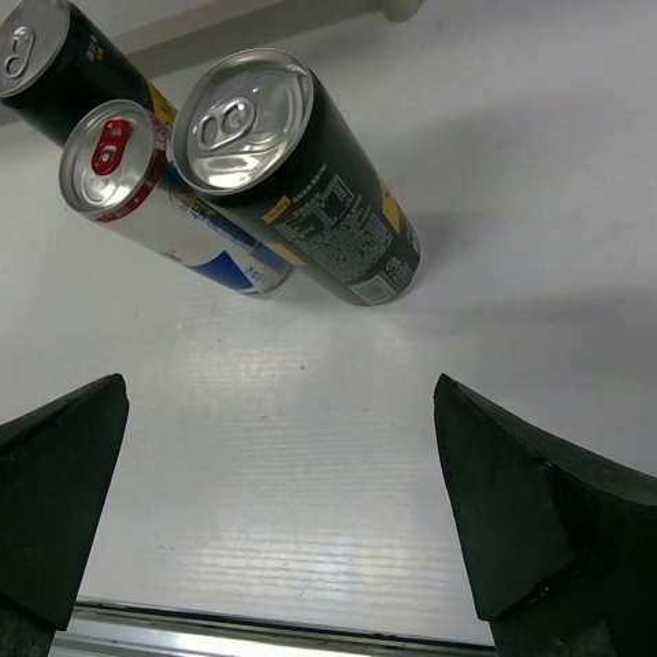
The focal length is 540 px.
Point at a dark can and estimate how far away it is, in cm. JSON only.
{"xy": [266, 149], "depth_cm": 17.2}
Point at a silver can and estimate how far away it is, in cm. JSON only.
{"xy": [119, 181], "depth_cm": 21.7}
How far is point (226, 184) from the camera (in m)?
0.176
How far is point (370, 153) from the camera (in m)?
0.319
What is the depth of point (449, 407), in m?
0.134
